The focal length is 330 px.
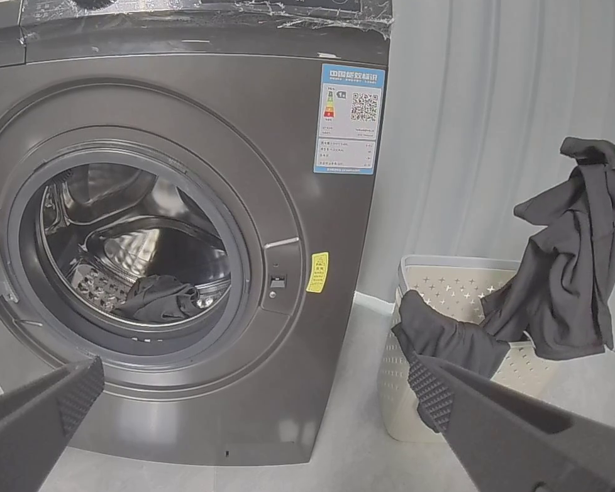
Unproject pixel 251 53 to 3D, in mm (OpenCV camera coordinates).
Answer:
(-48, -179, 270)

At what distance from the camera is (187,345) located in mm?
438

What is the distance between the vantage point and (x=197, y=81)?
10.77 inches

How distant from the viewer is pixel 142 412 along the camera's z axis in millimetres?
480

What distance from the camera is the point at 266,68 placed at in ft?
0.918

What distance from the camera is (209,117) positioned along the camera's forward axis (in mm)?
296

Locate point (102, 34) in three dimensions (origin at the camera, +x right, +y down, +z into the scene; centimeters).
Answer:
(-18.9, -19.8, 22.9)

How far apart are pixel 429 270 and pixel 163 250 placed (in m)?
0.610

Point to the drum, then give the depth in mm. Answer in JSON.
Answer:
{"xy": [138, 248], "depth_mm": 661}

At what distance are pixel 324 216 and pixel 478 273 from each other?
0.582 metres

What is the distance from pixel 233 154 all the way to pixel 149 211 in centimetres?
39.7

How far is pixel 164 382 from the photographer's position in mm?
455

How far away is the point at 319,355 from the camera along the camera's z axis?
0.467 metres

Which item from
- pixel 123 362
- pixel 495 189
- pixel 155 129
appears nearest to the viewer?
pixel 155 129

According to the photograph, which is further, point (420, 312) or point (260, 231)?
point (420, 312)

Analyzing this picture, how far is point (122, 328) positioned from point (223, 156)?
345 millimetres

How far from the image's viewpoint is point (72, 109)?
26.5 cm

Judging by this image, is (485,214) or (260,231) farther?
(485,214)
